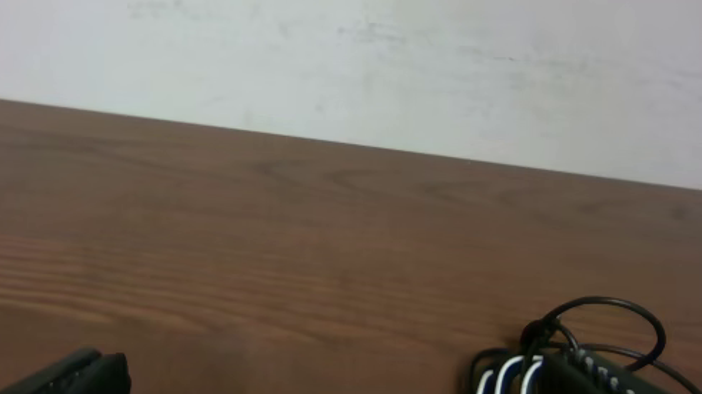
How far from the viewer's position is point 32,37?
20.97 inches

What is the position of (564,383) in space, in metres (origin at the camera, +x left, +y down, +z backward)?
(-0.042, 0.037, -0.092)

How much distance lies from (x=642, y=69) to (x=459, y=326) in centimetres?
44.7

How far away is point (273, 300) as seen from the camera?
13.53 inches

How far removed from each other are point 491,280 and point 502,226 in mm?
103

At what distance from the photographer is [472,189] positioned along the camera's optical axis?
56.0cm

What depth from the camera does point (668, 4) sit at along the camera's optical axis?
554mm

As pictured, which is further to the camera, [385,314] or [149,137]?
[149,137]

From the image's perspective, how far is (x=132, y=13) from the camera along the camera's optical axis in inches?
20.75

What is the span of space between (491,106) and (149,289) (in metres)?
0.459

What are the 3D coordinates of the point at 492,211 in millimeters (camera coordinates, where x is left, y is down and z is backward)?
(-157, 17, -521)

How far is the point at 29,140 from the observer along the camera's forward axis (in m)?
0.494

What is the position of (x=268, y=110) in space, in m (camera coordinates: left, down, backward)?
(0.105, -0.109, -0.587)

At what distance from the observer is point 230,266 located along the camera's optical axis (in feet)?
1.213

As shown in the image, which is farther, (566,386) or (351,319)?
(351,319)

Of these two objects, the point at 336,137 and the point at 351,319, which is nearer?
the point at 351,319

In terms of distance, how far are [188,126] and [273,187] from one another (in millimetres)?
179

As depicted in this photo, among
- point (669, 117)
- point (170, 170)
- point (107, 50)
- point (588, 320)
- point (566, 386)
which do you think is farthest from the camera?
point (669, 117)

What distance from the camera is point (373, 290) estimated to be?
37.2cm

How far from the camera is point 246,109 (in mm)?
584

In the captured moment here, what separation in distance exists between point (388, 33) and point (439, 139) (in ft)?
0.499

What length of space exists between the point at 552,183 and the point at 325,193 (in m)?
0.313

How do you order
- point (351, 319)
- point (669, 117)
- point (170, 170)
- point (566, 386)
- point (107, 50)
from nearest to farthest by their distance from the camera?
point (566, 386), point (351, 319), point (170, 170), point (107, 50), point (669, 117)
